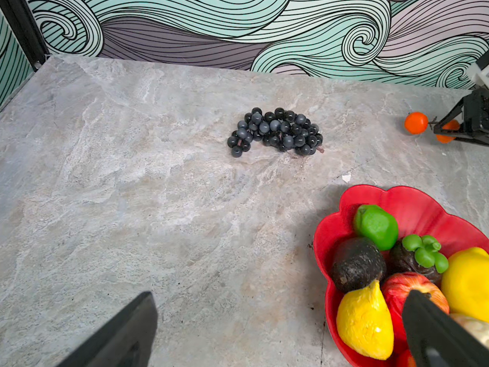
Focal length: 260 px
Turn this picture through a half turn: is the apple @ (402, 283) then on the right or left of it?
[1] right
[2] left
=> 2
To push the apple @ (402, 283) toward the gripper, which side of it should your hand go on, left or right, as seen from the camera?
[1] left
[2] right
=> 2
After exchanging the two side halves of this picture, would the left half contain the part of the red fruit bowl @ (422, 218)?
[1] yes
[2] no
=> 1
